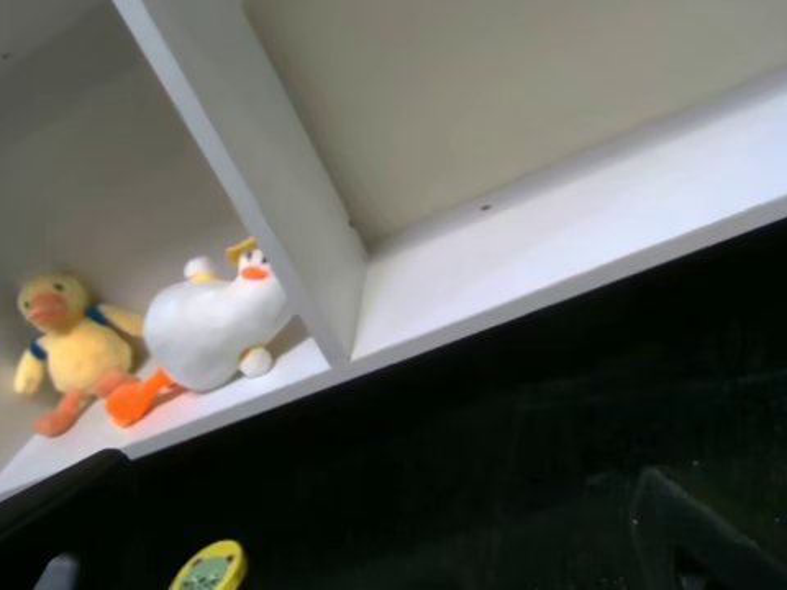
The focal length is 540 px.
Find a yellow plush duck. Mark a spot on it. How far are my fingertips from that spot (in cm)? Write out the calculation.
Where the fingertips would meet: at (392, 465), depth ≈ 9.9 cm
Yellow plush duck: at (82, 349), depth ≈ 44.5 cm
Ahead = object depth − fingertip depth = 44.5 − 9.9 = 34.6 cm
Right of the fingertips ≈ -25.7 cm
Down from the fingertips ≈ 1.1 cm
Total distance = √(ahead² + right² + down²) = √(34.6² + (-25.7)² + 1.1²) = 43.1 cm
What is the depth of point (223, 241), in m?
0.464
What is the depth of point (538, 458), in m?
0.317
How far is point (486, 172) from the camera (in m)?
0.476
